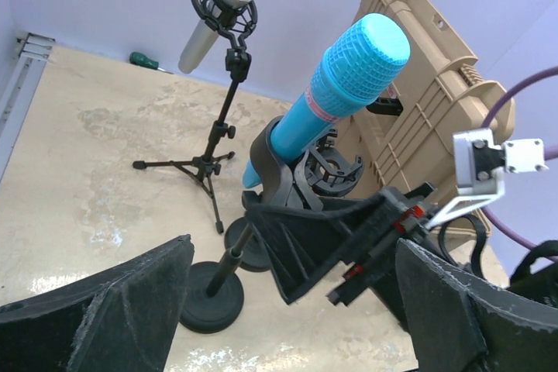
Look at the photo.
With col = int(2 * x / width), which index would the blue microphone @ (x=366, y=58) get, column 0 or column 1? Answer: column 1
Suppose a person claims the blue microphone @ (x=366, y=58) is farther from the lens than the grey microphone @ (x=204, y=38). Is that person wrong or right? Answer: wrong
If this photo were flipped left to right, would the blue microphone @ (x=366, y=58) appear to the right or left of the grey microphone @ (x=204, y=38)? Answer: left
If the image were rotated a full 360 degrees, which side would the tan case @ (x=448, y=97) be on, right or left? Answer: right
